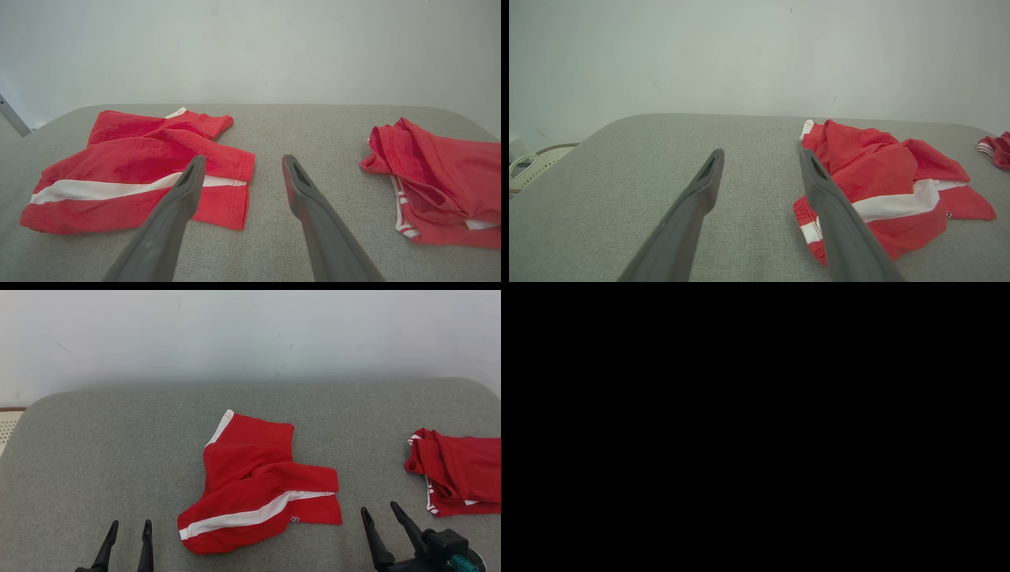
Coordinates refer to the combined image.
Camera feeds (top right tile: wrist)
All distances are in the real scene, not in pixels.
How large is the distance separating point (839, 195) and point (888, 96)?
697 mm

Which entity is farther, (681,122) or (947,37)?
(947,37)

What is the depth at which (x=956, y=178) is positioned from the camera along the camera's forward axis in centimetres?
24.8

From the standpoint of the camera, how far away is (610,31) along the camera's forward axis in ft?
1.613

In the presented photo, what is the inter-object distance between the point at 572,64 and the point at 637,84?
18.6 cm

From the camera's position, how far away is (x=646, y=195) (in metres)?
0.230

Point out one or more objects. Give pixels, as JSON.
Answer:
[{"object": "pale perforated basket", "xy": [532, 165]}]

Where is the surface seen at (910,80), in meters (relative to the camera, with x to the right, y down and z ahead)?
(0.493, -0.182, 0.600)

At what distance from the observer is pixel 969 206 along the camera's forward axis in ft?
0.749

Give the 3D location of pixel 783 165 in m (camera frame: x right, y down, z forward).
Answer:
(0.038, 0.044, 0.281)

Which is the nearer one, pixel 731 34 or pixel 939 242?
pixel 939 242

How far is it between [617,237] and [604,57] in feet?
1.805

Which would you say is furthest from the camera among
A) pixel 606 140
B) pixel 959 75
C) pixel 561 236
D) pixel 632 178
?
pixel 959 75

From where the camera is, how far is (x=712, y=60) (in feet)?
1.785

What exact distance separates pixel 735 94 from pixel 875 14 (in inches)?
17.99

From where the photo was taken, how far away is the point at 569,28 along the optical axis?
481 millimetres

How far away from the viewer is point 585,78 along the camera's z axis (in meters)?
0.543

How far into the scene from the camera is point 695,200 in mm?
73
